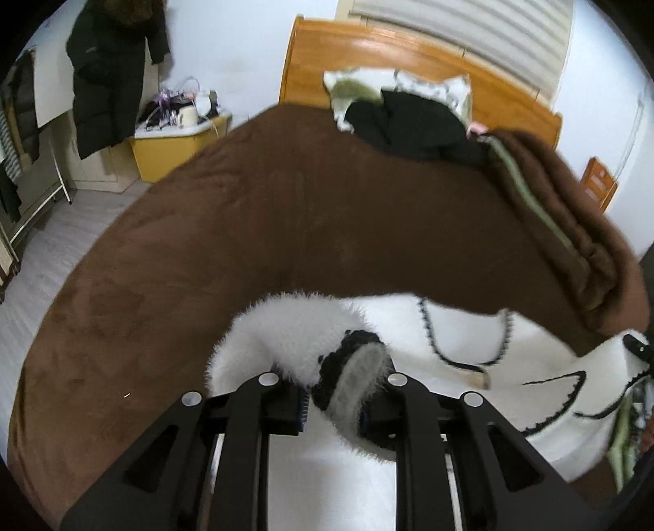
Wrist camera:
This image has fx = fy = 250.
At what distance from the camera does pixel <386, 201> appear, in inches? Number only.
19.4
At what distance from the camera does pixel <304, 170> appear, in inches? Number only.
20.2
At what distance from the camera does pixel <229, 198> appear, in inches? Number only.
15.7
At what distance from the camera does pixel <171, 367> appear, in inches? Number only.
8.0
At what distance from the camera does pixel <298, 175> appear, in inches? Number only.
19.4
